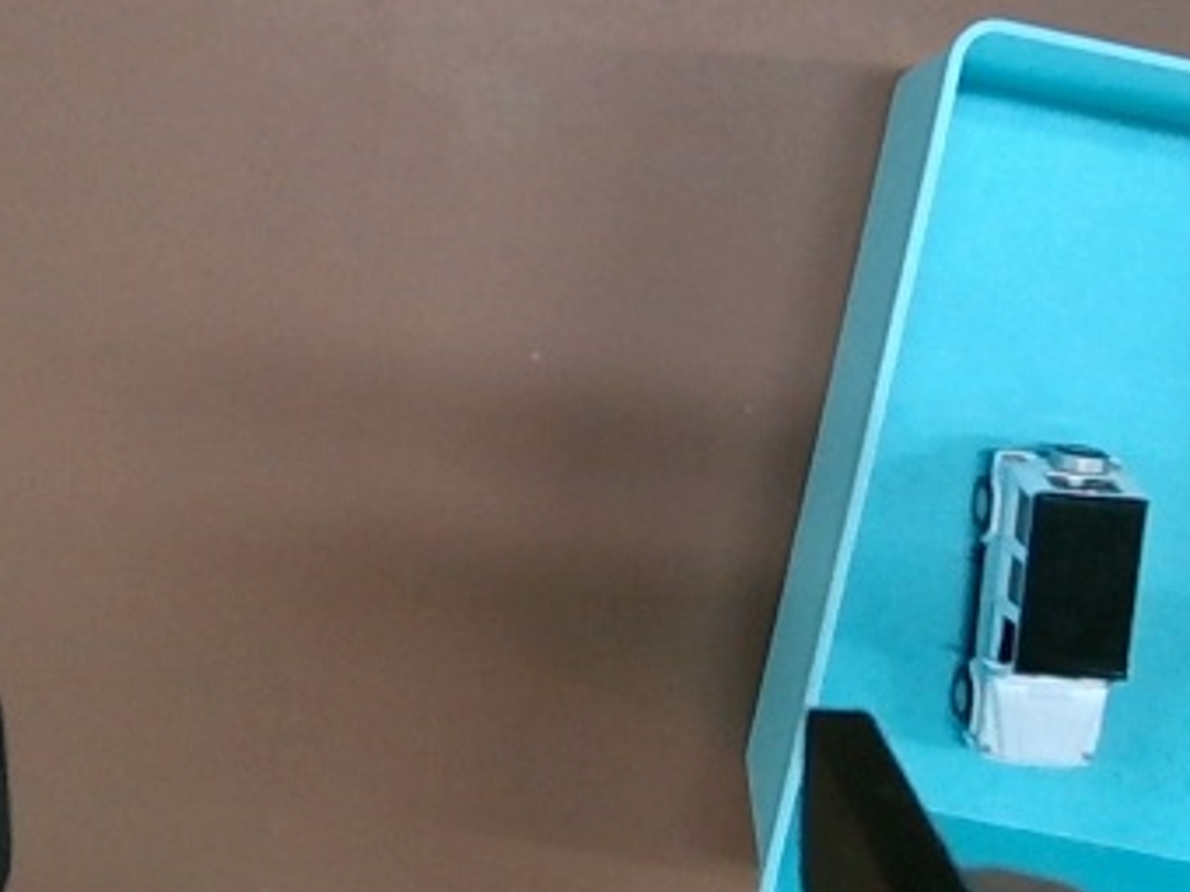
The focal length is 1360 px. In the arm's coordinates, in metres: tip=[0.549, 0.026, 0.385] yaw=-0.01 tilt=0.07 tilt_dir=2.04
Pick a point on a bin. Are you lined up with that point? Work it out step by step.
Bin: pixel (852, 452)
Going straight down, the gripper lands at: (504, 348)
Gap right in the picture ≈ 0.123 m
Gap up in the picture ≈ -0.029 m
Picture right, in the arm's axes = (cos(yaw), sin(yaw)) = (cos(-0.01), sin(-0.01)) = (1.000, -0.010)
Picture up, in the arm's axes = (-sin(yaw), cos(yaw)) = (0.010, 1.000)
Move = gap right * picture right + gap up * picture up = 0.123 * (1.000, -0.010) + (-0.029) * (0.010, 1.000) = (0.123, -0.030) m
New position = tip + move = (0.549, 0.026) + (0.123, -0.030) = (0.672, -0.004) m
Distance to move = sqrt(0.123^2 + (-0.030)^2) = 0.127 m
Lined up (within 0.02 m)? 0.127 >= 0.02, so no
